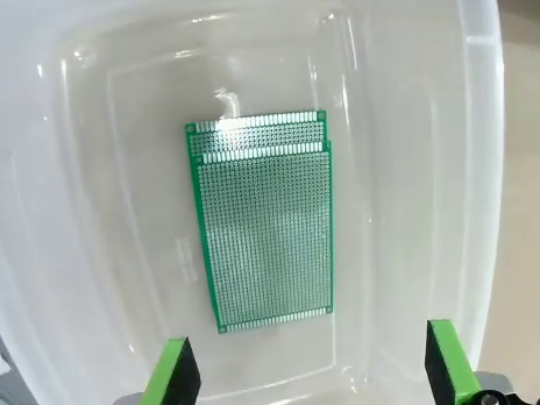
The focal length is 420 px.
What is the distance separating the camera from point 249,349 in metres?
0.286

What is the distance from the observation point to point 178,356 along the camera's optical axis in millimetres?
130

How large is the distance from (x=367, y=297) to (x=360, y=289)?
0.010 m

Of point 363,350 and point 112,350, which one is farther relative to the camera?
point 363,350

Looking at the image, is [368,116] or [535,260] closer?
[368,116]

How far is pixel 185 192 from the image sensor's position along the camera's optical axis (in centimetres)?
24.2

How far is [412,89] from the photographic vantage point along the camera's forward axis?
202 millimetres

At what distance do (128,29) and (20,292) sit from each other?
143 mm

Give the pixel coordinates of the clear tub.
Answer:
(483, 165)

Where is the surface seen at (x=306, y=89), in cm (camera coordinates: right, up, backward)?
(2.1, 6.6, -23.7)

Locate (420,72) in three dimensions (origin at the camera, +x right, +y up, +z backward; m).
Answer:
(0.072, 0.064, -0.189)

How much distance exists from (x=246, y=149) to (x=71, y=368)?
0.152 metres

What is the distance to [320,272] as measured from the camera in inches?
10.94

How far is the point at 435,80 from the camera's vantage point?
0.180 metres

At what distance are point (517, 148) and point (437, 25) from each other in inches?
6.66

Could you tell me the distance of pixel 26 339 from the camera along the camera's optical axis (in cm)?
14.8

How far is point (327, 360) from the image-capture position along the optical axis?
30.4 cm

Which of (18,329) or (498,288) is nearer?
(18,329)
